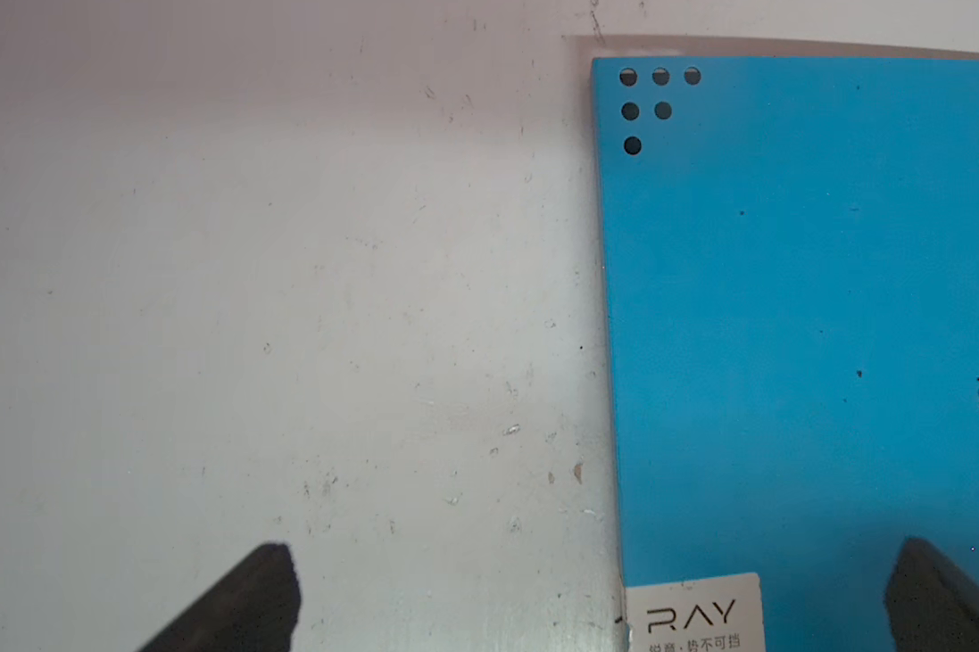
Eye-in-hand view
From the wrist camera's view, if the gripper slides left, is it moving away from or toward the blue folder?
away from
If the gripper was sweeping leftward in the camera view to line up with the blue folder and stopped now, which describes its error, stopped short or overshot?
overshot
